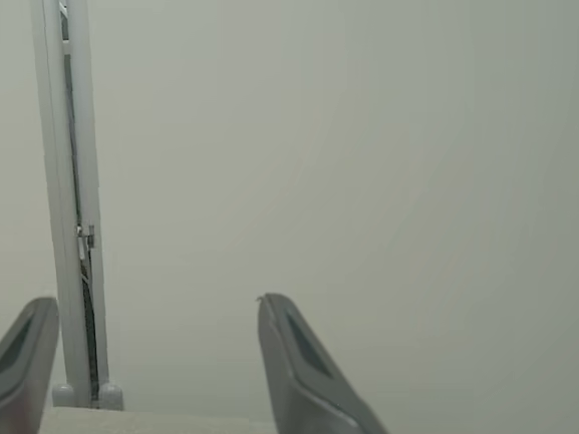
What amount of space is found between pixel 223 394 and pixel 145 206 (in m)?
0.30

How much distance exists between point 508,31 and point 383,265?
0.972ft

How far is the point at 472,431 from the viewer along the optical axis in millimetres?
735

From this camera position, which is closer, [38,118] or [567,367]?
[38,118]

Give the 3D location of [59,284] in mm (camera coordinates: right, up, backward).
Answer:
(-330, -96, -667)

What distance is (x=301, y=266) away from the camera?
27.07 inches

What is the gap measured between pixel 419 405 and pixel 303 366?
2.310 feet

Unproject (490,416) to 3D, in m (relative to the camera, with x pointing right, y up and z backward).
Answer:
(0.264, -0.271, -0.735)

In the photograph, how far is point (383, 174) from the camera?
673 mm

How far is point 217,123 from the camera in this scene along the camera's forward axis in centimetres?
65.1

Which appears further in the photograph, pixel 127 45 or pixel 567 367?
pixel 567 367

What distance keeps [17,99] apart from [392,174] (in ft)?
1.64

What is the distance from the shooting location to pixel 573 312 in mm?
714

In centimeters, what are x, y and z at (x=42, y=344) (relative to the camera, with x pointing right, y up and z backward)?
(-4.5, -2.4, -8.3)

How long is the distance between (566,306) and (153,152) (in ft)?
1.82

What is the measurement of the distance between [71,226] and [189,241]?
6.73 inches

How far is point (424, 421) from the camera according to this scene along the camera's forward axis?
28.82 inches

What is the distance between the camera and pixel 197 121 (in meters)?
0.65

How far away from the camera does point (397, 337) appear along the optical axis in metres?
0.71

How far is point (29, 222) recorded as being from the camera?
0.65 m
